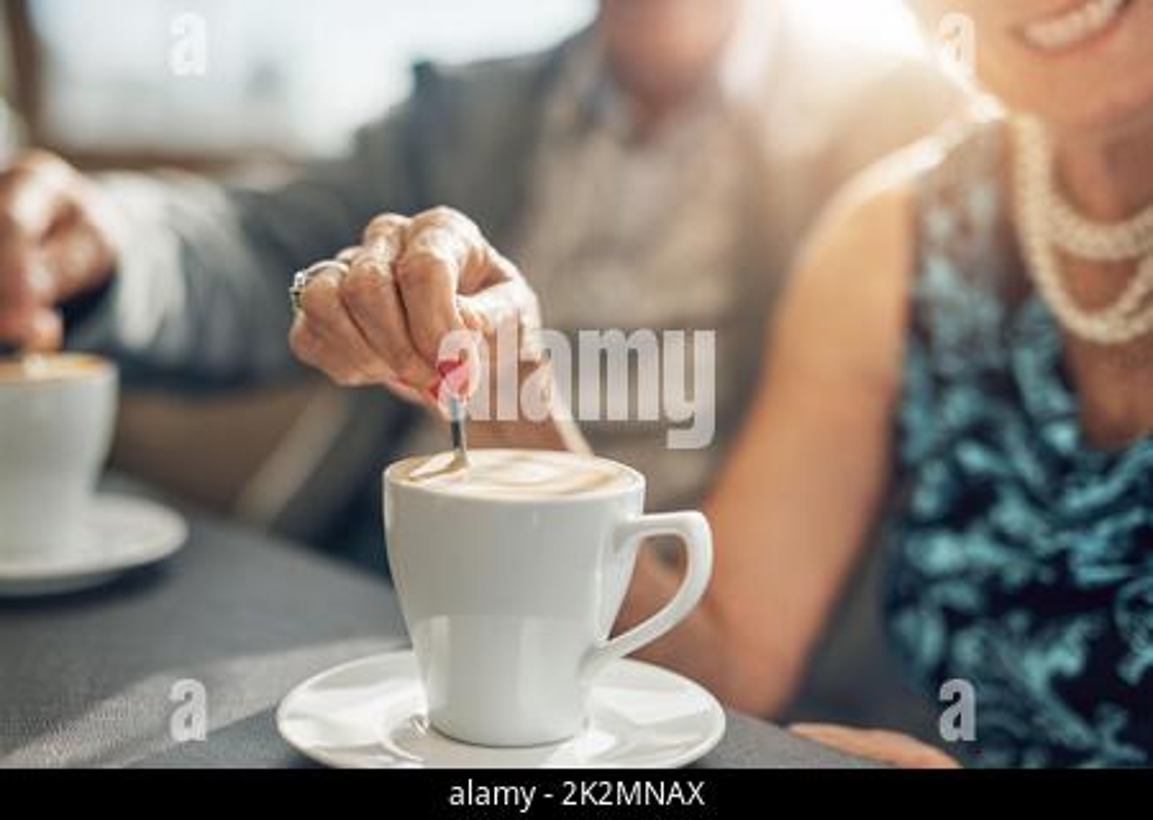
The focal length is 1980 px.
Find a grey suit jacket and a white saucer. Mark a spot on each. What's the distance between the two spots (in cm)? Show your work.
Grey suit jacket: pixel (424, 162), depth ≈ 128.0 cm
White saucer: pixel (406, 739), depth ≈ 64.9 cm
Difference across the image ≈ 27.2 cm
Depth difference = 128.0 − 64.9 = 63.1 cm
Total distance = √(difference across the image² + depth difference²) = √(27.2² + 63.1²) = 68.7 cm
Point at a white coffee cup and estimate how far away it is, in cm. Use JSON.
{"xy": [526, 593], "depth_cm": 62.8}
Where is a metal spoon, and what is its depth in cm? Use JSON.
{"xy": [459, 431], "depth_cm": 67.4}
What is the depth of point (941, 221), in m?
0.954
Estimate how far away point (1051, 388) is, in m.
0.893
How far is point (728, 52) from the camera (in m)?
1.250
